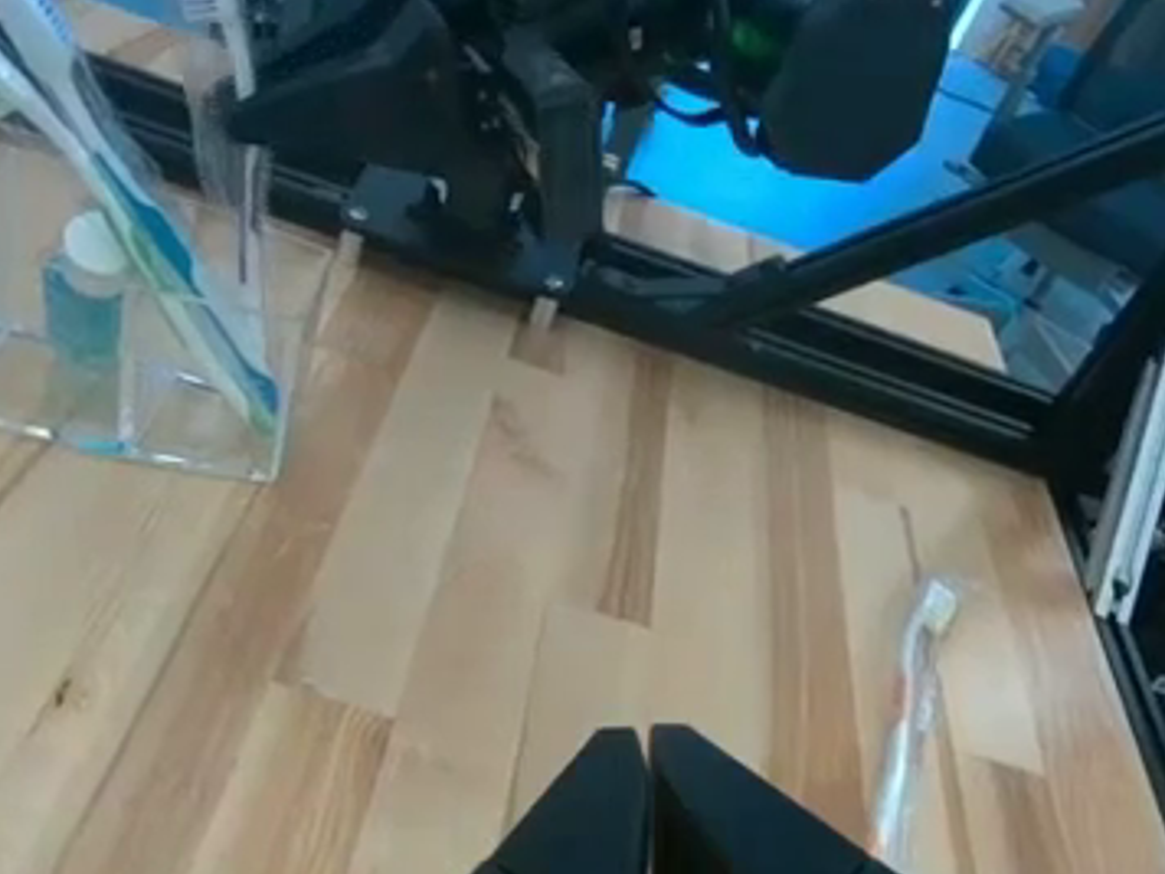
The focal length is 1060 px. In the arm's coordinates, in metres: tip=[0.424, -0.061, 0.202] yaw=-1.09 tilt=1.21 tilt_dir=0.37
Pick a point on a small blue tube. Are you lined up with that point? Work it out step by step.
Small blue tube: pixel (86, 296)
Spot straight below the gripper: below the image
Error right in the image ≈ -0.143 m
Error up in the image ≈ 0.267 m
Image right, in the arm's axes = (cos(yaw), sin(yaw)) = (cos(-1.09), sin(-1.09)) = (0.462, -0.887)
Image up, in the arm's axes = (-sin(yaw), cos(yaw)) = (0.887, 0.462)
Move = error right * image right + error up * image up = -0.143 * (0.462, -0.887) + 0.267 * (0.887, 0.462) = (0.171, 0.250) m
Goal = tip + move = (0.424, -0.061) + (0.171, 0.250) = (0.595, 0.189) m
Distance to move = sqrt(0.171^2 + 0.250^2) = 0.303 m
Lined up (within 0.02 m)? 0.303 >= 0.02, so no
